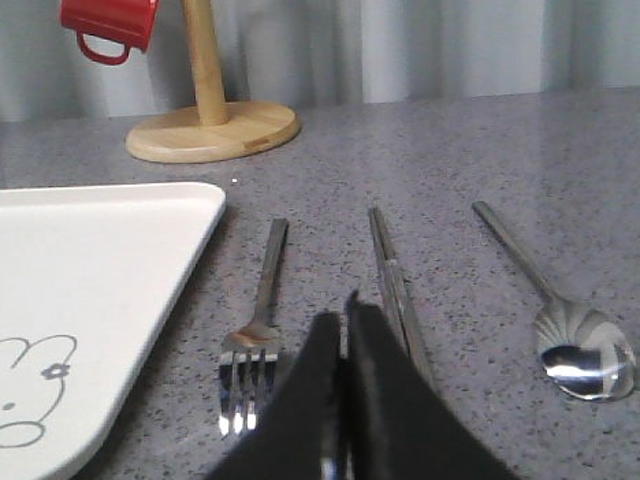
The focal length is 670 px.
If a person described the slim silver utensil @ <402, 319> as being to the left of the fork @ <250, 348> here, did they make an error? yes
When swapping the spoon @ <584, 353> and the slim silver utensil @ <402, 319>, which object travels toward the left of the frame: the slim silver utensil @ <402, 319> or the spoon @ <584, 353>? the spoon
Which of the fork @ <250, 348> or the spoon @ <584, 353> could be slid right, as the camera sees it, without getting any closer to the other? the spoon
